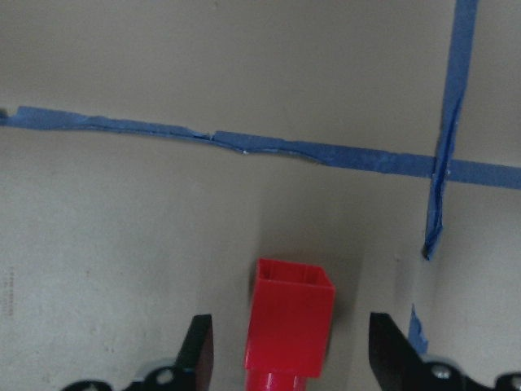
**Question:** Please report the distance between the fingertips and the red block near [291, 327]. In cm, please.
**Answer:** about 1.5 cm

